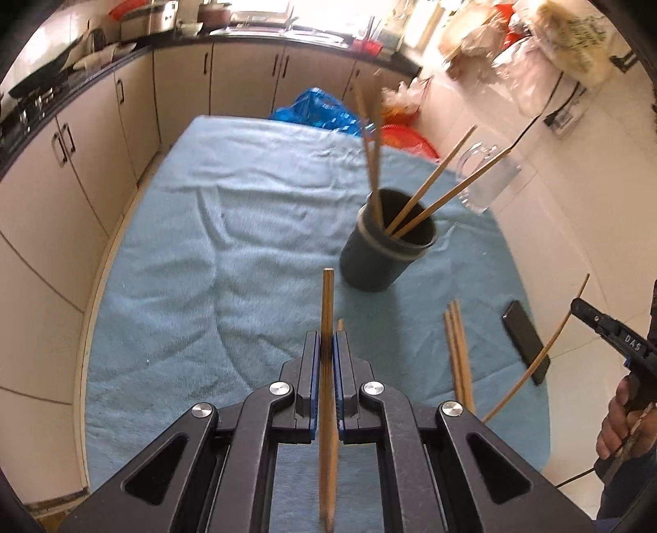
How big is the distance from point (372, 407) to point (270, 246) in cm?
25.5

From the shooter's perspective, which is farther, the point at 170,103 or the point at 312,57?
the point at 170,103

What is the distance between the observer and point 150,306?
0.221 metres

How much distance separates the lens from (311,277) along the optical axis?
296 millimetres

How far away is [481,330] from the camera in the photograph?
0.332 meters

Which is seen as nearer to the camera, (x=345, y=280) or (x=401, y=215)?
(x=401, y=215)

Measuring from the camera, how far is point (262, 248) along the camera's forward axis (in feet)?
0.971

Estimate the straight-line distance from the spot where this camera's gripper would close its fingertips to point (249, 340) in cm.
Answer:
13.7

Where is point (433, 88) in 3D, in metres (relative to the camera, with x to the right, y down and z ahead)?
(0.506, -0.877, 0.881)

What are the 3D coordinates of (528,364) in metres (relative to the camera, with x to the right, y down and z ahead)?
(0.358, 0.162, 0.320)

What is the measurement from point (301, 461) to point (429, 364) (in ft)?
0.618

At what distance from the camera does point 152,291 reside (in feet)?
0.751

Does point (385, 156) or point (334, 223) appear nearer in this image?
point (334, 223)

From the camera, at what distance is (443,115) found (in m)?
0.850

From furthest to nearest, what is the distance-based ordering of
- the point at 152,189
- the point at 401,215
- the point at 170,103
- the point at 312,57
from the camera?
the point at 170,103
the point at 312,57
the point at 152,189
the point at 401,215

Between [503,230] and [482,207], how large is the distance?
0.214 metres

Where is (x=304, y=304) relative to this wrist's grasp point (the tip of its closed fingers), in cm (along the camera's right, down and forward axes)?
(-2.4, 0.0, 14.6)

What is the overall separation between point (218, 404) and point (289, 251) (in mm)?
192

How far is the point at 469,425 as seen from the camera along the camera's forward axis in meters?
0.053

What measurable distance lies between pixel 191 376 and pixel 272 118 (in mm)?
737

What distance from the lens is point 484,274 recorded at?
39.6cm

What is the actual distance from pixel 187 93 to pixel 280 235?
4.480ft

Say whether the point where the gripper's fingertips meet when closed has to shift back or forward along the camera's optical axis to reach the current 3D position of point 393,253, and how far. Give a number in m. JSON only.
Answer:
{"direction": "forward", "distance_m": 0.106}

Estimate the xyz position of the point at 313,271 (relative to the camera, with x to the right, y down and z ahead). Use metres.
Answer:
(-0.016, -0.002, 0.300)

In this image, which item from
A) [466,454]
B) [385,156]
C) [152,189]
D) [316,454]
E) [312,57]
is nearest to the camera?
[466,454]

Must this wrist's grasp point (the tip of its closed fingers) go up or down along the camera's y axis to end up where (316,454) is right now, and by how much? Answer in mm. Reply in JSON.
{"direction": "down", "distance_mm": 141}

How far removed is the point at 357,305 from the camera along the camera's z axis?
29.4 cm
